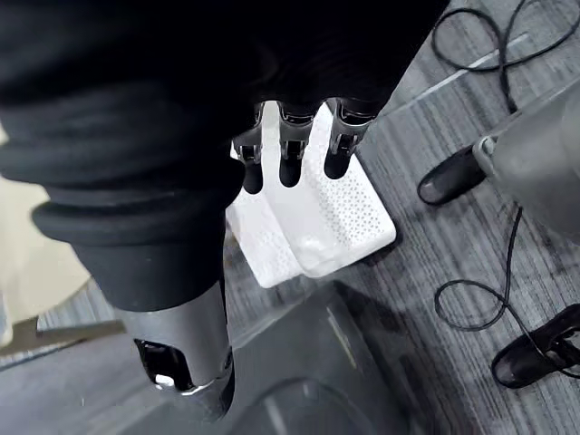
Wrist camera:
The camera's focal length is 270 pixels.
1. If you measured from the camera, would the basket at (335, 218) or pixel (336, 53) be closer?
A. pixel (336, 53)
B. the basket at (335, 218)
A.
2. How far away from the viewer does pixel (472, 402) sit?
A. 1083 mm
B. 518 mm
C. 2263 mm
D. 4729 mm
B.
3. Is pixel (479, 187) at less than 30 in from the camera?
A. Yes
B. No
A.
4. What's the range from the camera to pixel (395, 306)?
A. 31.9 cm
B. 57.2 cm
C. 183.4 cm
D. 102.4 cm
B.
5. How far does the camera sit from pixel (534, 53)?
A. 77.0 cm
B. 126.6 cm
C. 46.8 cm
C.
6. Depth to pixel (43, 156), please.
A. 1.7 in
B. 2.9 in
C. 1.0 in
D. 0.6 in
A.
